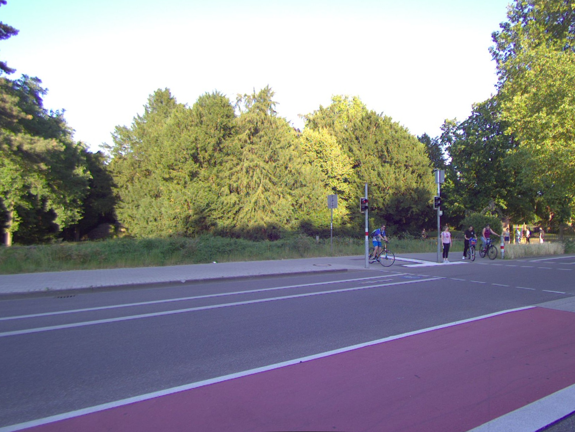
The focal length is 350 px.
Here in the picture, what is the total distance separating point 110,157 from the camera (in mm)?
44916

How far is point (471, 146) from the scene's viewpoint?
154ft

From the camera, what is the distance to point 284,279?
10.8 meters

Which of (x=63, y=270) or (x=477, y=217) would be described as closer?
(x=63, y=270)

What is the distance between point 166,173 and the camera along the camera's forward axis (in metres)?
34.1

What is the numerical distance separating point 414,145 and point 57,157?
38094 mm

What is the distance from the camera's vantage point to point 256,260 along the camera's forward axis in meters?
15.8

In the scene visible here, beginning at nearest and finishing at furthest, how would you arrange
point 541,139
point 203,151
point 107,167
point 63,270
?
point 63,270 < point 541,139 < point 203,151 < point 107,167

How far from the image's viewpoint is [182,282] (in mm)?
10993

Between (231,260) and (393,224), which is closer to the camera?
(231,260)

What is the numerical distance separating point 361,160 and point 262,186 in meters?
13.4

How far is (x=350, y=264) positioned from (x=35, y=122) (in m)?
36.3

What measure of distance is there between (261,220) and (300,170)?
6.49 m

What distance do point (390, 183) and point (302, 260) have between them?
2583 centimetres

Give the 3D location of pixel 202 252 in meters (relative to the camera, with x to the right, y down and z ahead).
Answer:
(-3.86, 1.59, 16.44)

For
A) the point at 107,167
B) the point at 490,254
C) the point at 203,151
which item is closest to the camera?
the point at 490,254

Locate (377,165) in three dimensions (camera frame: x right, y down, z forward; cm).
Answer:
(998, -539, 3874)

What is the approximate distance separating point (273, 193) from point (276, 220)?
3072 millimetres

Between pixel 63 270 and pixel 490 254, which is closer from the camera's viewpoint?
pixel 63 270

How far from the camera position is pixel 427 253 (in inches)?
777

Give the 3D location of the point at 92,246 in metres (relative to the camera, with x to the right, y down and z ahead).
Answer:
(-8.04, 1.21, 15.09)

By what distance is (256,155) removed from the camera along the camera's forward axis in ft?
122

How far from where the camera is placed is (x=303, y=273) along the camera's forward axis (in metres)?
12.3
